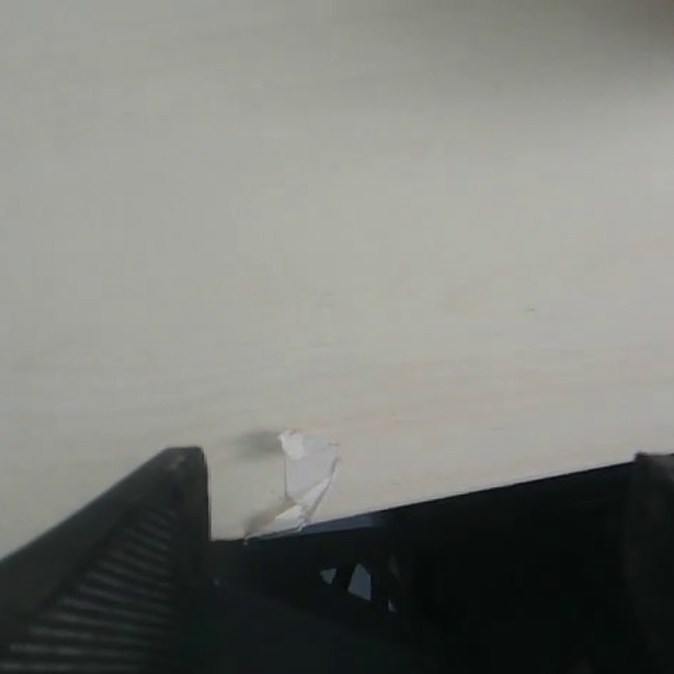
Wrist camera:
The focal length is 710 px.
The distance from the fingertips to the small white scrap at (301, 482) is 15 centimetres.
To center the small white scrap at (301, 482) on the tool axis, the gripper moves 5 centimetres left and 8 centimetres down.
